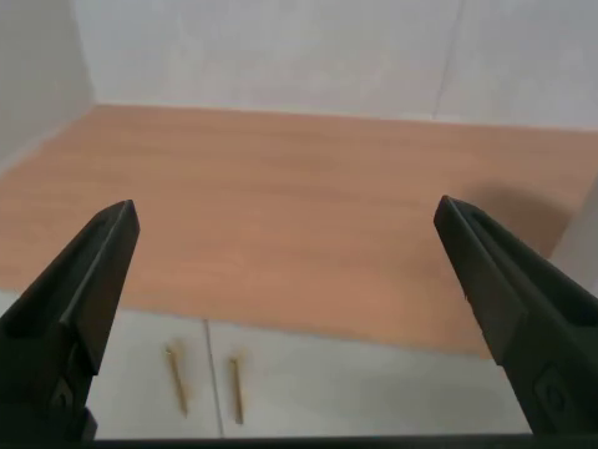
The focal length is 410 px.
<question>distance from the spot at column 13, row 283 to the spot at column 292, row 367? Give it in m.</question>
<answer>0.349 m</answer>
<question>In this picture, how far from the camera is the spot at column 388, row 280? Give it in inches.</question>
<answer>19.1 in</answer>
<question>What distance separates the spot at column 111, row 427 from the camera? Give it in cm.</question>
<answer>72.5 cm</answer>
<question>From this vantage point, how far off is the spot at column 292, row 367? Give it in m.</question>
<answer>0.505 m</answer>
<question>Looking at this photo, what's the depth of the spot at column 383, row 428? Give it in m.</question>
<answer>0.575 m</answer>
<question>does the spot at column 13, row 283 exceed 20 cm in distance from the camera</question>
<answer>yes</answer>
